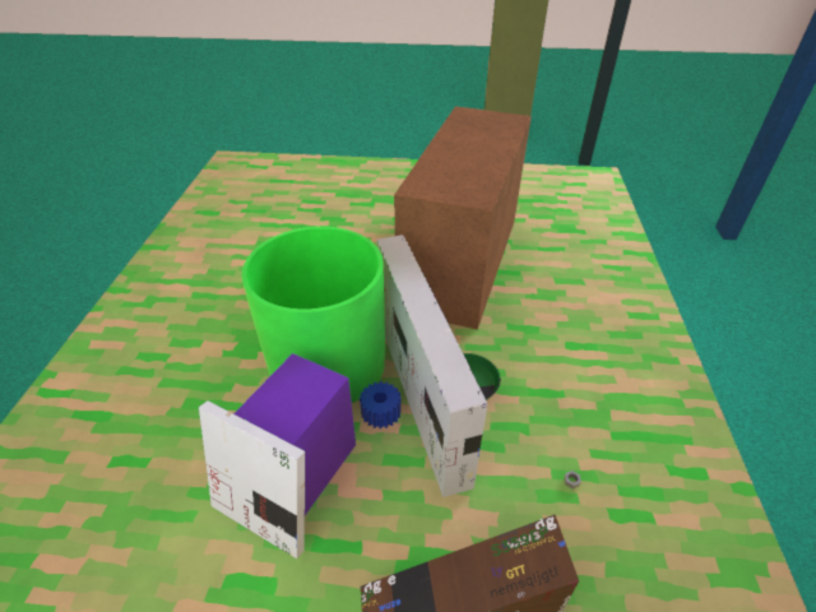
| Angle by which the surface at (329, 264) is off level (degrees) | 89 |
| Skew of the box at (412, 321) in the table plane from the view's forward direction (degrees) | 16 |
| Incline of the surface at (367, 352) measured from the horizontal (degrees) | 89 |
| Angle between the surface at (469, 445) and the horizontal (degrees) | 90 |
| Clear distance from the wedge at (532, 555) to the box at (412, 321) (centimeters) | 6 |
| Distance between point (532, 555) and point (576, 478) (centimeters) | 13 |
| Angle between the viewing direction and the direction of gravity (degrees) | 48 |
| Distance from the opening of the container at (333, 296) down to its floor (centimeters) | 13 |
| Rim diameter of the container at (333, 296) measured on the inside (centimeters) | 12 |
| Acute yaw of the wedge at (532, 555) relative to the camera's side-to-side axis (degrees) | 8 |
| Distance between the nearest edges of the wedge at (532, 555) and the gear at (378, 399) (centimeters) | 14 |
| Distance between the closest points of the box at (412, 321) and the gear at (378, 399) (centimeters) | 1 |
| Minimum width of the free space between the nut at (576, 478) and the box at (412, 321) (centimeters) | 8 |
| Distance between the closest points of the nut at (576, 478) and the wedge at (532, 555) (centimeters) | 7 |
